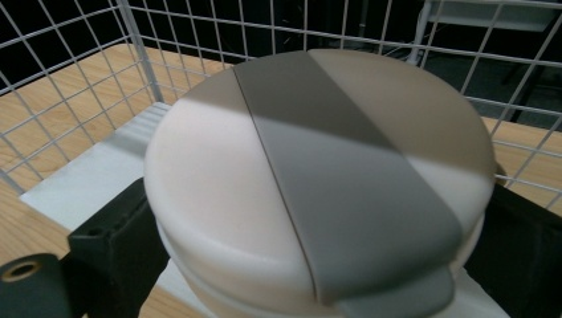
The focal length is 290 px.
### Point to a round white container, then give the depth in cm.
column 265, row 199, 5.5 centimeters

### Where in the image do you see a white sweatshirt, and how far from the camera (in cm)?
not in the image

